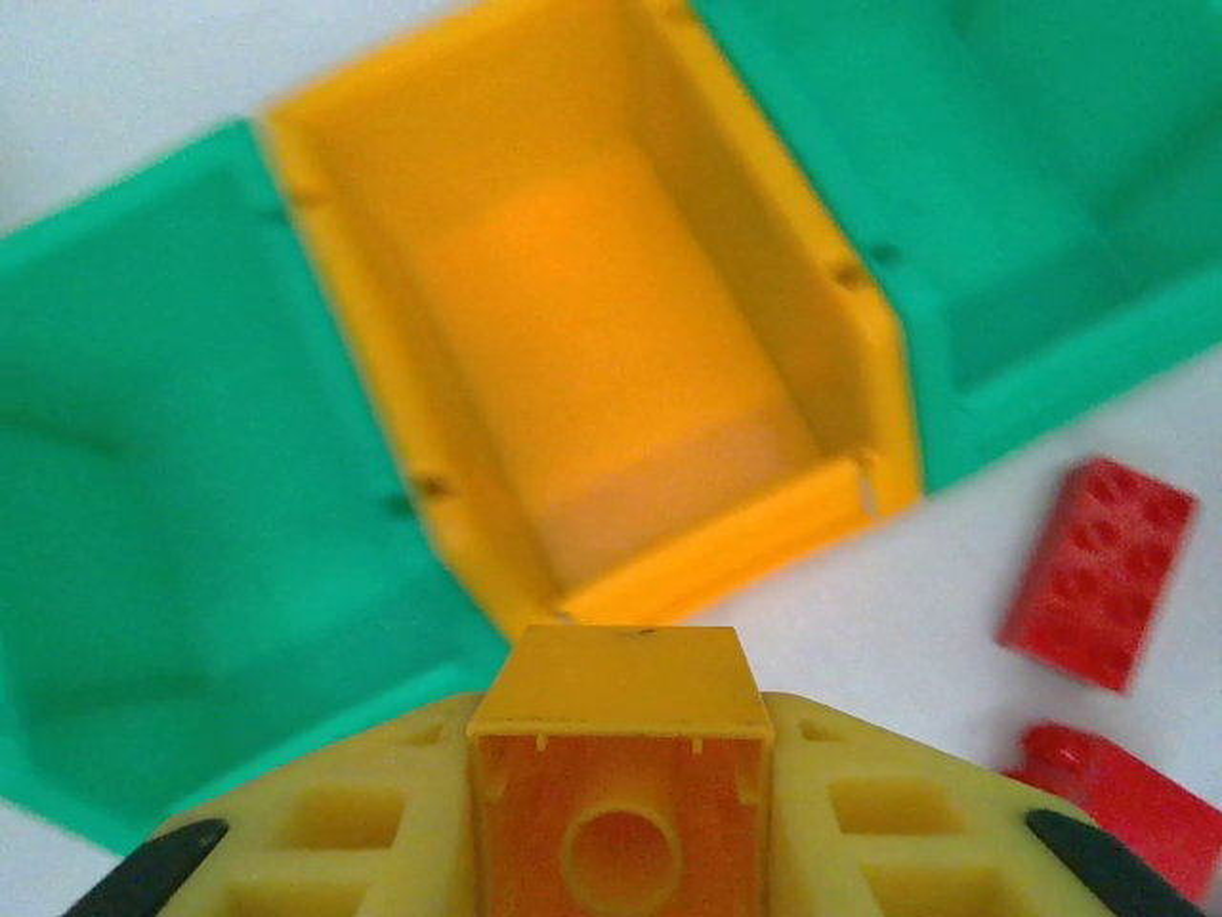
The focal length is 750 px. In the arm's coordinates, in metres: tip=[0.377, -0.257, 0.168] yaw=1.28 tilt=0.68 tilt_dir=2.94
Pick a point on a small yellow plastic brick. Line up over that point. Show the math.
Small yellow plastic brick: at (611, 682)
Where the gripper would land: (624, 737)
Gap right in the image ≈ 0.000 m
Gap up in the image ≈ 0.008 m
Image right, in the arm's axes = (cos(yaw), sin(yaw)) = (cos(1.28), sin(1.28)) = (0.287, 0.958)
Image up, in the arm's axes = (-sin(yaw), cos(yaw)) = (-0.958, 0.287)
Move = gap right × image right + gap up × image up = 0.000 × (0.287, 0.958) + 0.008 × (-0.958, 0.287) = (-0.008, 0.002) m
New position = tip + move = (0.377, -0.257) + (-0.008, 0.002) = (0.369, -0.255) m
Length of the move = √((-0.008)² + 0.002²) = 0.008 m
Lined up before the move (within 0.02 m)? 0.008 < 0.02, so yes
